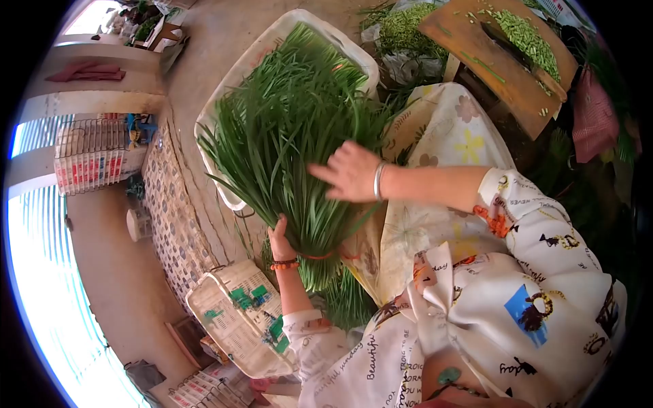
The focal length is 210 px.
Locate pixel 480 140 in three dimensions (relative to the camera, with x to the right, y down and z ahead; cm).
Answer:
(26.9, -11.8, 28.4)

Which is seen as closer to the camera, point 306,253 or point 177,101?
point 306,253

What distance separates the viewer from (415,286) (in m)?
0.219

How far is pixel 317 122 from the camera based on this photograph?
0.344m

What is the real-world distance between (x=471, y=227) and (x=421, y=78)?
0.667 meters

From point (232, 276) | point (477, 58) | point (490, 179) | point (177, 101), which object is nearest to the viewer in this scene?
point (490, 179)

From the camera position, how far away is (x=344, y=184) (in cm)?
32.5

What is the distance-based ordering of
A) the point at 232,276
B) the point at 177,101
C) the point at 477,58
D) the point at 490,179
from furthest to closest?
the point at 177,101, the point at 232,276, the point at 477,58, the point at 490,179

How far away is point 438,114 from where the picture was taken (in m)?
0.343

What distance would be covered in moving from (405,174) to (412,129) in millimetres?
187

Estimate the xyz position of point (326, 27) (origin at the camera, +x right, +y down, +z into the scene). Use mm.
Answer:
(-8, -542, 455)

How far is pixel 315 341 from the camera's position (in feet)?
1.010

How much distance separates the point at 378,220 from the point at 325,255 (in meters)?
0.137

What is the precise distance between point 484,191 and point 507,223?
0.051 meters

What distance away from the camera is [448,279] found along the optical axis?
0.646 feet

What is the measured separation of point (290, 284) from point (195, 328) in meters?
2.509

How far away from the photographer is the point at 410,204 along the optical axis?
1.259 ft

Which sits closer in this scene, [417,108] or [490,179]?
[490,179]

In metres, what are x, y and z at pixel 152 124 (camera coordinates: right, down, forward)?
(-1.972, -0.920, 1.555)

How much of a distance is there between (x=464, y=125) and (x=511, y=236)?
0.788ft

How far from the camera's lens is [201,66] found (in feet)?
3.842

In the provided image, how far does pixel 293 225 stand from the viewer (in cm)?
40.3

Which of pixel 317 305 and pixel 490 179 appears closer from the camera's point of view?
pixel 490 179
